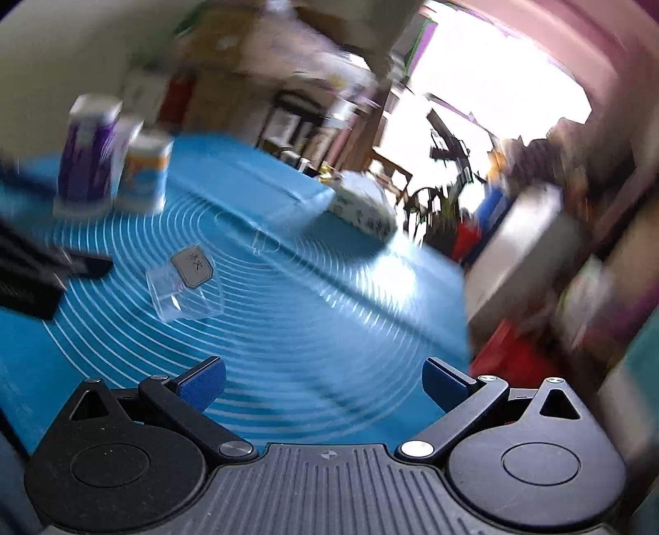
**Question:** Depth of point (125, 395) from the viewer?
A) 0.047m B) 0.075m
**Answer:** B) 0.075m

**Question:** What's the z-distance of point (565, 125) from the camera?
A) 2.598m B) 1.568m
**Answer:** B) 1.568m

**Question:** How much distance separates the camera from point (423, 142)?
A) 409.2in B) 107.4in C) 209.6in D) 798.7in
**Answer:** B) 107.4in

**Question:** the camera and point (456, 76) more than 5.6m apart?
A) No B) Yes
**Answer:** A) No

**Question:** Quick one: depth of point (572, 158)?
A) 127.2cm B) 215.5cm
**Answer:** A) 127.2cm

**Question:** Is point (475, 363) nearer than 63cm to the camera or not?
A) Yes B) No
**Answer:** B) No

